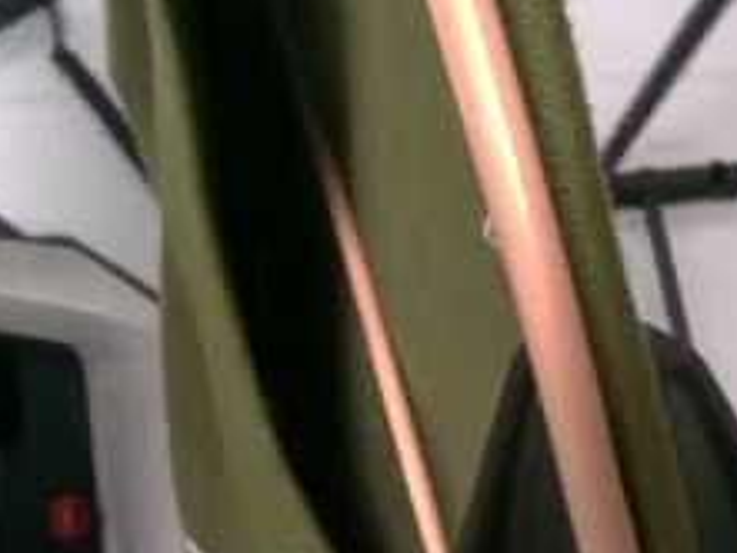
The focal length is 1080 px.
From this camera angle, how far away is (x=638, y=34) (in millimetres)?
1315

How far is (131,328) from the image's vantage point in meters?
0.877

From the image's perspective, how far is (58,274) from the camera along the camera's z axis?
0.890m

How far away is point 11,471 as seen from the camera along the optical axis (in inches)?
32.88

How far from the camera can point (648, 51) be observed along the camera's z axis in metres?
1.310

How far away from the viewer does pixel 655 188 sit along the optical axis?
121.2cm

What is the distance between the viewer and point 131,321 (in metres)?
0.880

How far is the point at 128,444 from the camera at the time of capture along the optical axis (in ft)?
2.773

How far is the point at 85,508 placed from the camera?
2.691 ft

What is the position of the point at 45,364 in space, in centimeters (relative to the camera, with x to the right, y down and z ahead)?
(-24.3, 6.9, 86.1)

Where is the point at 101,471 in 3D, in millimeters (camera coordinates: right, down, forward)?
(-198, 148, 838)

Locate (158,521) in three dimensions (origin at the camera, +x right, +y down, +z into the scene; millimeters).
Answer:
(-156, 186, 829)
